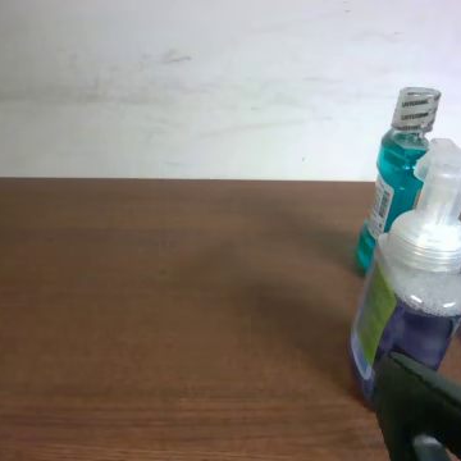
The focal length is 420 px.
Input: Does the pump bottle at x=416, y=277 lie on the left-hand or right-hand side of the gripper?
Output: I'd say right.
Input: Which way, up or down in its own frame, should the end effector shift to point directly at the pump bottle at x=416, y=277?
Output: It's down in the gripper's frame.
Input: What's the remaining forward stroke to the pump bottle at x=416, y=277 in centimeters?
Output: Approximately 13.0 cm.
